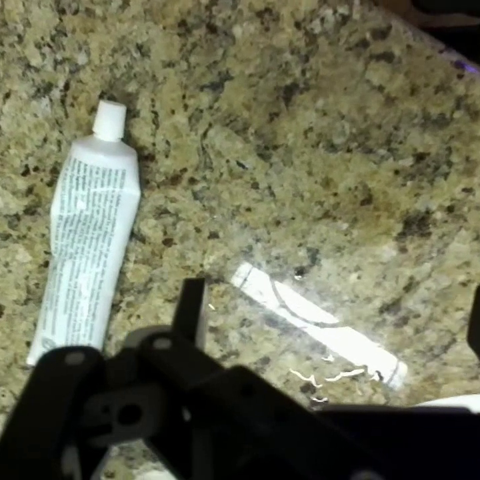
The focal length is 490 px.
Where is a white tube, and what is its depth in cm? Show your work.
Position in the image: (87, 247)
Edge pixels: (50, 228), (126, 246)
Size in pixels = √((126 − 50)² + (246 − 228)²) = 78 px
True size ≈ 4.5 cm
Depth = focal length × true size / size in pixels = 490 × 4.5 / 78 = 28.3 cm
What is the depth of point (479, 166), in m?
0.266
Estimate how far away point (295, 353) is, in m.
0.298
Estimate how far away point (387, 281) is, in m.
0.284
